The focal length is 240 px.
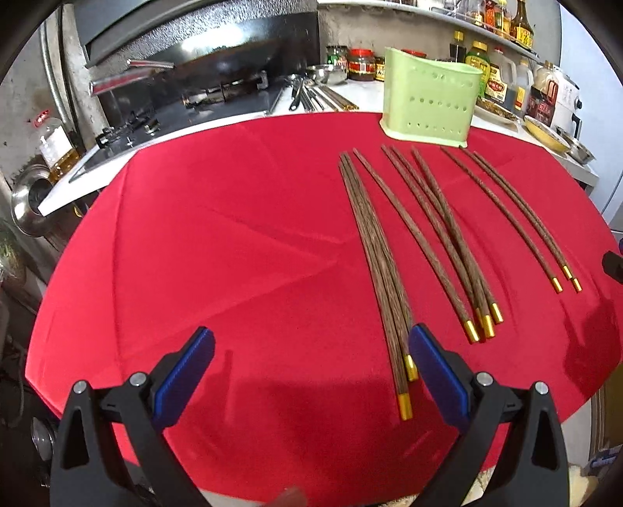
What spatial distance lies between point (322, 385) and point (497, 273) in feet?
0.552

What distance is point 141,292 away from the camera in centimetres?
17.4

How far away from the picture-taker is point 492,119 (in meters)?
0.392

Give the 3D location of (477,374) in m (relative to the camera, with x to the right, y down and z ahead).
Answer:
(0.060, 0.040, 0.064)

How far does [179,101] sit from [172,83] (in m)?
0.365

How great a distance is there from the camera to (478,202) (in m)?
0.211

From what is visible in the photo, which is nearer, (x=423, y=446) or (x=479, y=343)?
(x=423, y=446)

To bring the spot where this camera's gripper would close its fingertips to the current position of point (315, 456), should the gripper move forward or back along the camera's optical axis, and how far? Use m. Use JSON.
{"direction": "back", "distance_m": 0.029}

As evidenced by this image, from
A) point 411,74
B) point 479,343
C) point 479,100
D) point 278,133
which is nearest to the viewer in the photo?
point 479,343

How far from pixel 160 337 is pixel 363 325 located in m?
0.149

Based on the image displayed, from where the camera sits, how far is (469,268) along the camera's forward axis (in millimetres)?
158

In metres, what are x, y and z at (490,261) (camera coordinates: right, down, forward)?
(0.157, -0.001, 0.167)

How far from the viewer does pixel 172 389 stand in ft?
0.217

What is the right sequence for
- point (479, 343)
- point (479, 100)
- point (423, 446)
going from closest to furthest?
point (423, 446) → point (479, 343) → point (479, 100)

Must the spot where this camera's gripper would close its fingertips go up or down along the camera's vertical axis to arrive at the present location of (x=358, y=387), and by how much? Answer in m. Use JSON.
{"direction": "down", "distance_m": 0.038}

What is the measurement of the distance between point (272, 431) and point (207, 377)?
0.177ft

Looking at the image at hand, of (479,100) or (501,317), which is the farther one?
(479,100)

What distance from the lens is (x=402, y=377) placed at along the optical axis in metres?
0.122

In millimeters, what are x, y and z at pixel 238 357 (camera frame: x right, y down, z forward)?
(-46, 60, 140)

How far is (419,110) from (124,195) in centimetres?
45.2

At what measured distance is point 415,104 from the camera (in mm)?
252

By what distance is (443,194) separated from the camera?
0.221m

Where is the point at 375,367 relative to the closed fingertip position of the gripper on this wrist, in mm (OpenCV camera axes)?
(39, 29, 1)

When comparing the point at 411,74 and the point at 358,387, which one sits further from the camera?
the point at 411,74

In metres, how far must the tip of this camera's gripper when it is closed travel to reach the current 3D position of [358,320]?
0.037

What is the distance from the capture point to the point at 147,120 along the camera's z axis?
0.558 meters

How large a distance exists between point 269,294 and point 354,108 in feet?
1.343
